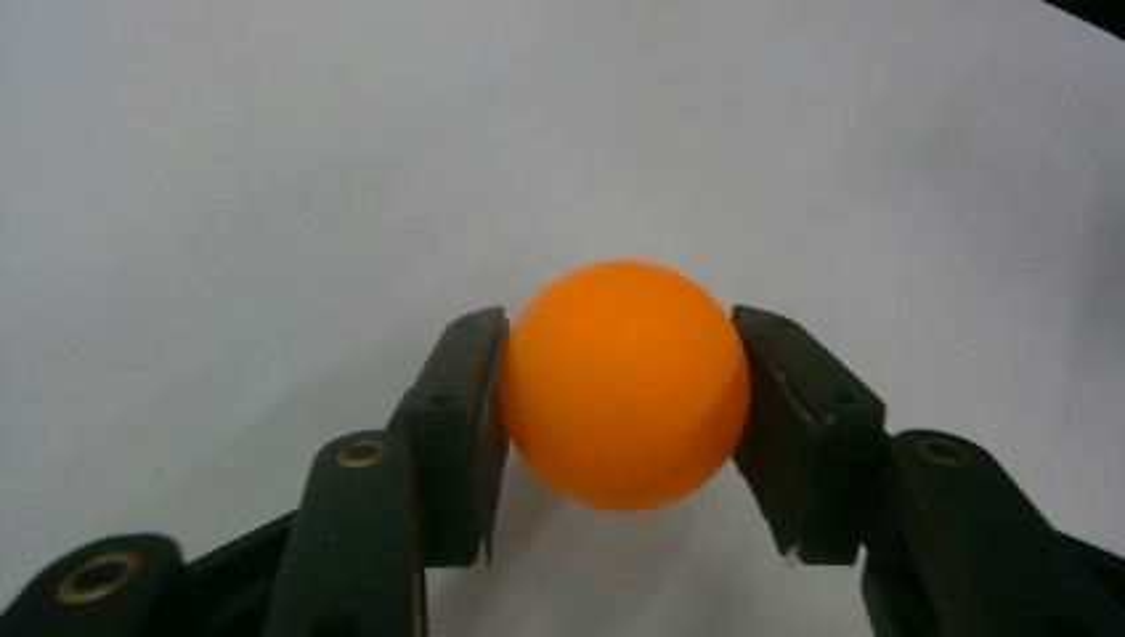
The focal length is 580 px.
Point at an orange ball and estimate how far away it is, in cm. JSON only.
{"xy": [627, 370], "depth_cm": 6.7}
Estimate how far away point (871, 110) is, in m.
0.23
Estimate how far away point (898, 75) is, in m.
0.25
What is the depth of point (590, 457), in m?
0.07
